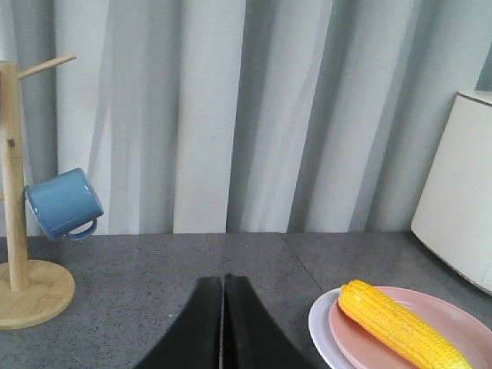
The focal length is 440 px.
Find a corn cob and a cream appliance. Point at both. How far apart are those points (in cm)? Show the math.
Corn cob: at (380, 315), depth: about 52.1 cm
Cream appliance: at (459, 221), depth: about 75.3 cm
Difference across the image: about 24.1 cm
Depth difference = 75.3 - 52.1 = 23.2 cm
Total distance = sqrt(difference across the image^2 + depth difference^2) = sqrt(24.1^2 + 23.2^2) = 33.5 cm
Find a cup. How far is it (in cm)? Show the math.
Position in the image: (63, 203)
Opposite edges: (37, 219), (96, 195)
Size in the image = sqrt((96 - 37)^2 + (219 - 195)^2) = 64 px
Real size: about 7.0 cm
Depth = focal length * real size / size in the image = 440 * 7.0 / 64 = 48.1 cm
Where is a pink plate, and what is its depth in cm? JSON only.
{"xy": [377, 361], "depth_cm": 50.7}
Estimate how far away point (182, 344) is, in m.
0.079
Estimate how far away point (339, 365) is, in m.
0.473
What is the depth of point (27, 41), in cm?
58.3
